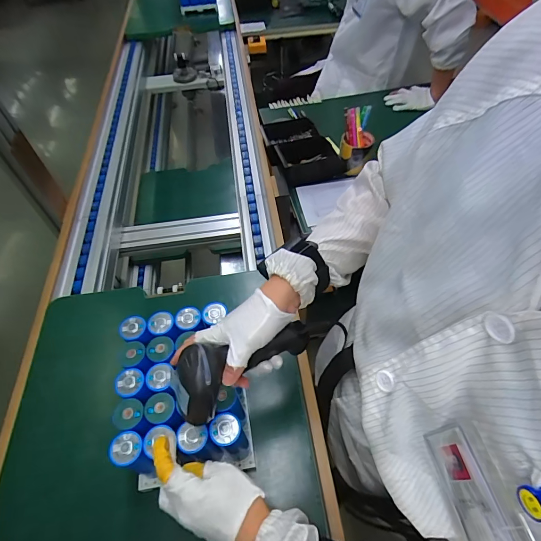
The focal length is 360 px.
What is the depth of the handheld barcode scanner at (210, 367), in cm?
41.0
